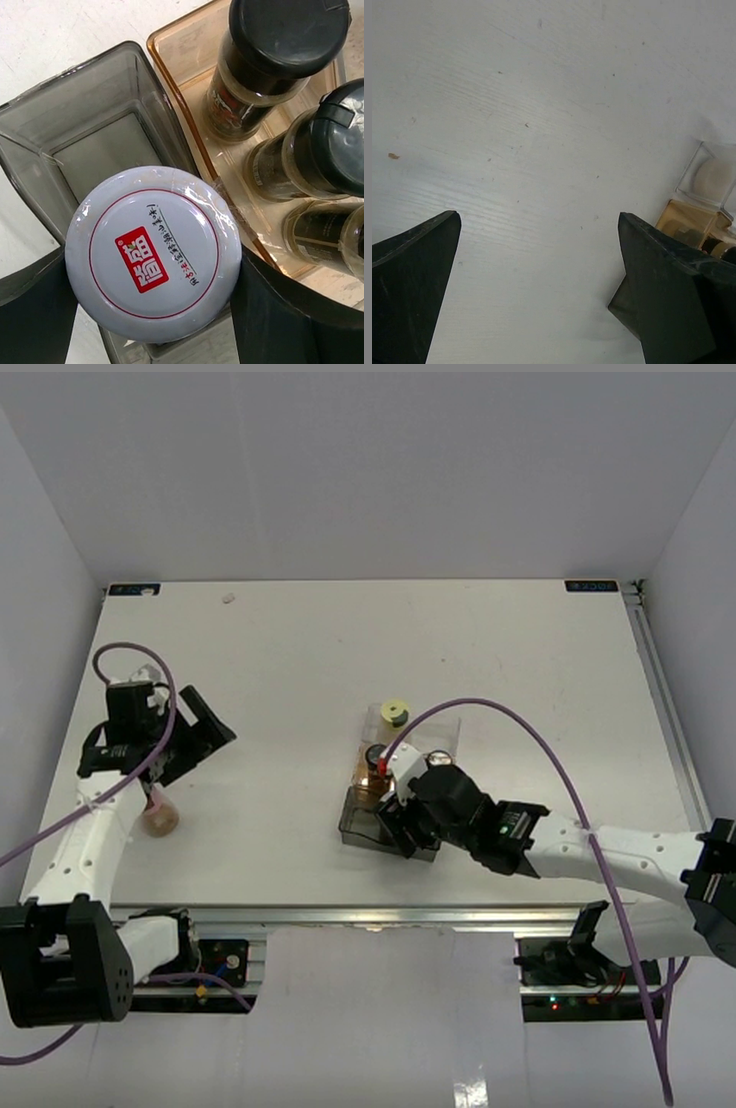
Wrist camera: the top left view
To grasp the white-capped jar seen at (154, 254), the gripper must open about 61 millimeters.
The estimated depth of the white-capped jar seen at (154, 254) from the camera is 116 millimeters.
